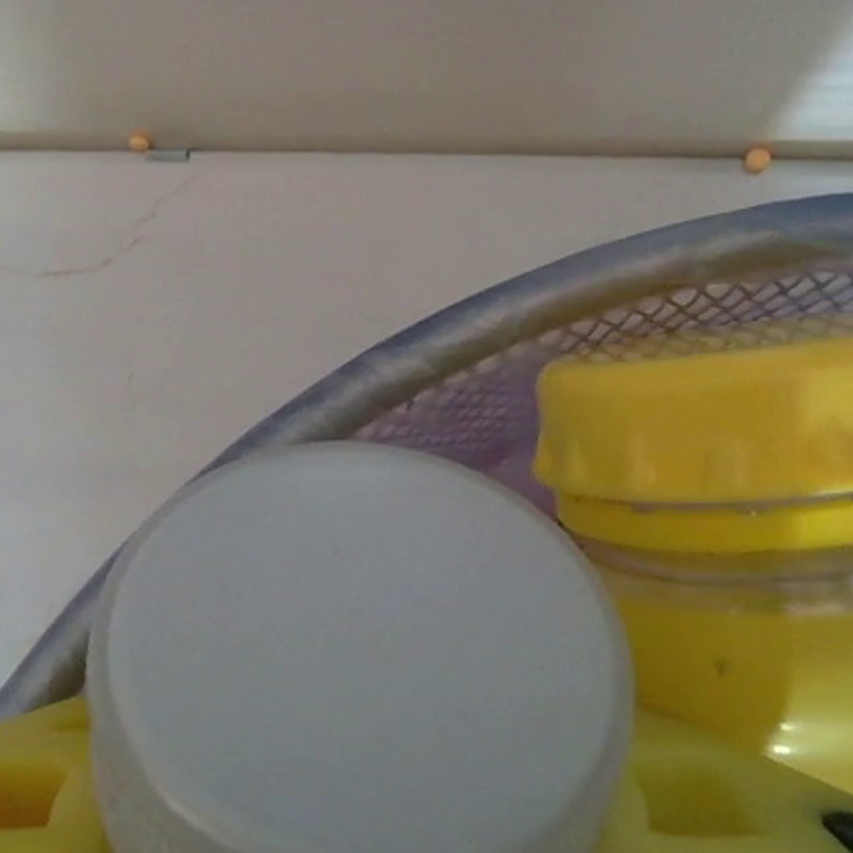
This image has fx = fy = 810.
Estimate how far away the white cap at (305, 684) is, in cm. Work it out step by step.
Physical size ≈ 3.8 cm
Edge pixels: (88, 684), (629, 684)
Apparent size = 629 − 88 = 541 px
Depth = focal length × physical size ÷ apparent size = 810 × 3.8 ÷ 541 = 5.7 cm
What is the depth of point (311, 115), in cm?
41.7
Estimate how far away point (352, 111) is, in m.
0.410
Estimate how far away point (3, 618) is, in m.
0.381
